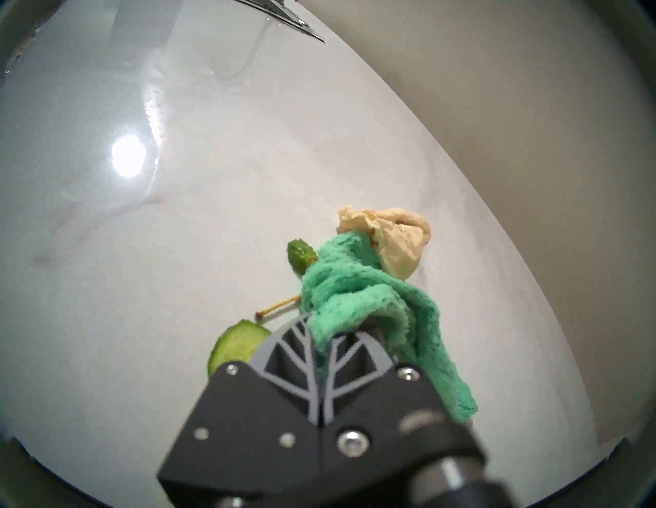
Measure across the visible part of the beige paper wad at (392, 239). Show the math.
True size ≈ 5.9 cm
Opposite edges: (337, 215), (423, 253)
Size in pixels = √((423 - 337)² + (253 - 215)²) = 94 px
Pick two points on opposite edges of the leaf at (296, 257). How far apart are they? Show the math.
True size ≈ 1.6 cm
Opposite edges: (290, 265), (308, 244)
Size in pixels = √((308 - 290)² + (265 - 244)²) = 28 px
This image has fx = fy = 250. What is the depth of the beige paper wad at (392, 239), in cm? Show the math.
Depth = focal length · true size / size in pixels = 250 · 5.9 / 94 = 15.7 cm
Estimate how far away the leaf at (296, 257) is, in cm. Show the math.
Depth = focal length · true size / size in pixels = 250 · 1.6 / 28 = 14.3 cm
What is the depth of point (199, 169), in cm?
13.1
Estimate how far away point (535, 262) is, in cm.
70.5
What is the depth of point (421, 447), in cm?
4.3
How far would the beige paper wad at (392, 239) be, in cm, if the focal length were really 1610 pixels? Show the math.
Depth = focal length · true size / size in pixels = 1610 · 5.9 / 94 = 101.1 cm
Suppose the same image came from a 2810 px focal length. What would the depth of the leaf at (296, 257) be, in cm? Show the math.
Depth = focal length · true size / size in pixels = 2810 · 1.6 / 28 = 160.6 cm
